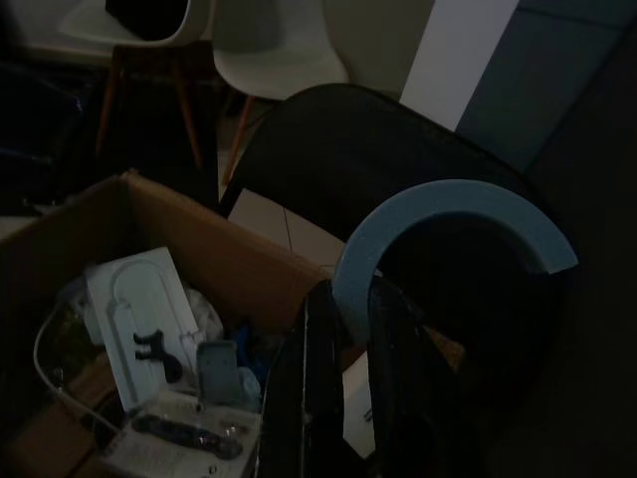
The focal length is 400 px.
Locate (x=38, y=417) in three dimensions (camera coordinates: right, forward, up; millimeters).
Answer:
(-288, 415, -192)

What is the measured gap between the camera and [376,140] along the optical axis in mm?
501

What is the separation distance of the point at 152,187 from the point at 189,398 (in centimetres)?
24.6

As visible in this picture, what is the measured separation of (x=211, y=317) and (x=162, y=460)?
0.576 ft

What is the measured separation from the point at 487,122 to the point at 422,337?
0.448 m

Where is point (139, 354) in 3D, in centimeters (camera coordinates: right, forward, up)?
(-19.1, 43.2, -13.1)

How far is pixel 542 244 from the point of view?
0.317ft

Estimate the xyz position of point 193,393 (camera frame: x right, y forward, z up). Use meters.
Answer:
(-0.131, 0.422, -0.170)

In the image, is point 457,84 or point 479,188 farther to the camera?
point 457,84

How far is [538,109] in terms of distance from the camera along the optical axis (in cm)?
46.1

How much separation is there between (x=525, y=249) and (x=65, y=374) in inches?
19.14

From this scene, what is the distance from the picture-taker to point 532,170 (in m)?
0.514

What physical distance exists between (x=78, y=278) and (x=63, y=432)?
0.523 feet

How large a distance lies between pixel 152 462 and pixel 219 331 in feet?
0.541

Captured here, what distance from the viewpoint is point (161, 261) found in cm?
49.9

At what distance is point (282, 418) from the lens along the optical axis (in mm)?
66

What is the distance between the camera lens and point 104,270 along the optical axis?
1.534 ft

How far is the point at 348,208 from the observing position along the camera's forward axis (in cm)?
50.5

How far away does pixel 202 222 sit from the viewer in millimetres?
482

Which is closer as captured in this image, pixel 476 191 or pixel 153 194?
pixel 476 191

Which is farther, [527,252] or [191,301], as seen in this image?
[191,301]
